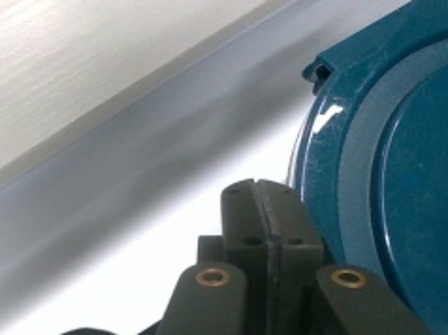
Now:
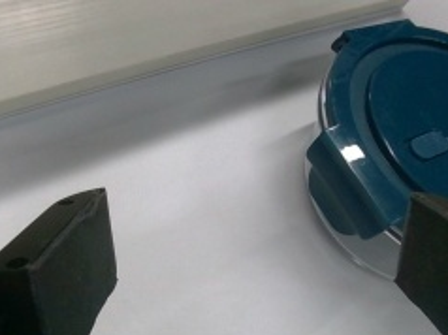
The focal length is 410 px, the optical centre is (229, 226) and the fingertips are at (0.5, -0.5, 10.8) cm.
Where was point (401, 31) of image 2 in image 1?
[433, 19]
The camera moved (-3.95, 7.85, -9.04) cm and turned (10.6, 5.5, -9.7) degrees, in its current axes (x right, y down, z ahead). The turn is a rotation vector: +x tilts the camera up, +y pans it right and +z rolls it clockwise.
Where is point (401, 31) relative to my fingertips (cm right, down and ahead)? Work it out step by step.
Same point in image 1: (433, 19)
Lens distortion: small
Without the rotation = (433, 19) rotated by (-10.6, -5.5, 9.7) degrees = (397, 143)
Disparity in y = 143 - 31 = 112 px
Pixels from centre = 143 - 226 = -83 px
Depth = (focal length · move down - pixels from centre · move ahead) / disparity = (410 · 7.85 - (-83) · (-9.04)) / 112 = (3218.5 - 750.32) / 112 = 2468.18 / 112 = 22.0 cm
Right of the camera ≈ 9.4 cm
Down from the camera ≈ -10.6 cm
Offset = (right, down, depth) - fingertips = (9.4, -10.6, 22.0) - (0.5, -0.5, 10.8) = (8.9, -10.1, 11.2) cm
Between the fingers? no
